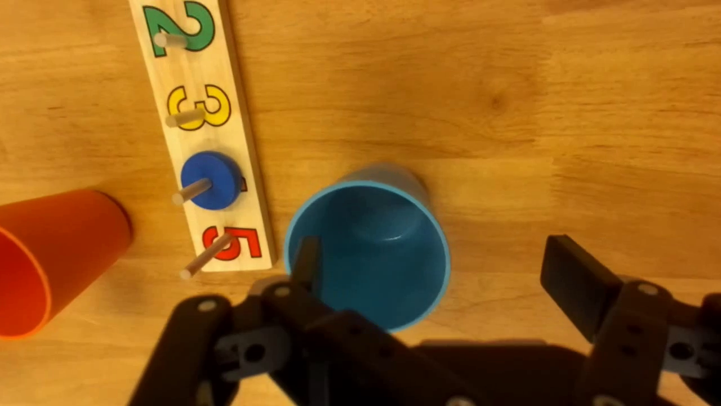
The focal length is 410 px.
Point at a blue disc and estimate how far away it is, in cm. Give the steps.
Position in the image: (217, 180)
Edges: (195, 154), (229, 205)
Apparent size = √((229 − 195)² + (205 − 154)²) = 61 px
True size ≈ 3.8 cm
Distance from the camera = focal length × true size / apparent size = 410 × 3.8 / 61 = 25.5 cm
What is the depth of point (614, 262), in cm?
26.0
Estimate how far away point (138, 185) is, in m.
0.293
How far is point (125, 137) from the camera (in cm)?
28.2
